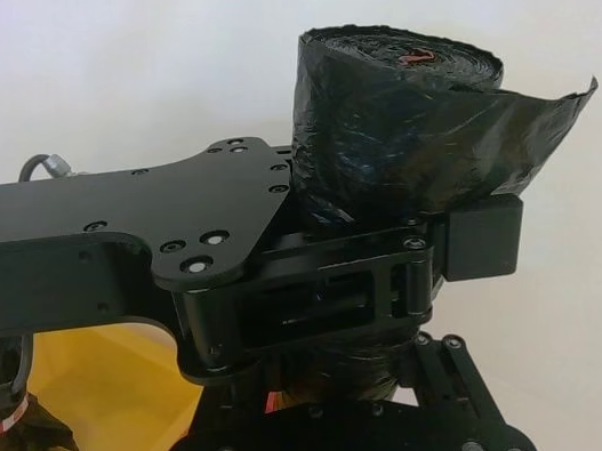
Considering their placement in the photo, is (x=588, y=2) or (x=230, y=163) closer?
(x=230, y=163)

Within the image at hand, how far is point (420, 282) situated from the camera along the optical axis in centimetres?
10.1

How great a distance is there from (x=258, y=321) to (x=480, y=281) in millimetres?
181

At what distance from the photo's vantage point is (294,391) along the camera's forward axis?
137 mm

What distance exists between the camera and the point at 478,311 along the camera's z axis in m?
0.255

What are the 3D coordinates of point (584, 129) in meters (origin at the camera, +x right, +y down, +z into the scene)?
(0.128, -0.043, 0.195)

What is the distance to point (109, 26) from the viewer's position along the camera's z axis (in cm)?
29.7

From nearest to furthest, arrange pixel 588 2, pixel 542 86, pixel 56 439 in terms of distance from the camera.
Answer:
pixel 588 2
pixel 542 86
pixel 56 439

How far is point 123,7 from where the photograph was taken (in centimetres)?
28.5

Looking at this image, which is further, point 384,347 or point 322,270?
point 384,347

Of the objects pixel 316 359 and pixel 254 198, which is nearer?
pixel 254 198

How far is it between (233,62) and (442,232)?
19.8 cm

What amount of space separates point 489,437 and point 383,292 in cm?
4.0

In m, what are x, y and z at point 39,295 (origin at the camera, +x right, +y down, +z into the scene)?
(-0.058, 0.015, 0.102)

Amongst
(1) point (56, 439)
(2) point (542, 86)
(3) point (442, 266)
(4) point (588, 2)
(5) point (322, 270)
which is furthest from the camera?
(1) point (56, 439)

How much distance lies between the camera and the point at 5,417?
11.22 inches

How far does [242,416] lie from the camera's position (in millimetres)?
122

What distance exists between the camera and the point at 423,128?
0.087 meters

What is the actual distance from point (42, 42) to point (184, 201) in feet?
1.004

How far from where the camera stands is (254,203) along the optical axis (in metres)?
0.108

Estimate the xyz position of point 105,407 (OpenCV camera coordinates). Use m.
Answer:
(-0.167, 0.156, 0.394)

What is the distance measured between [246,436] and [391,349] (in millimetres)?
47

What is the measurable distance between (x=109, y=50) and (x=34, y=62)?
0.081m
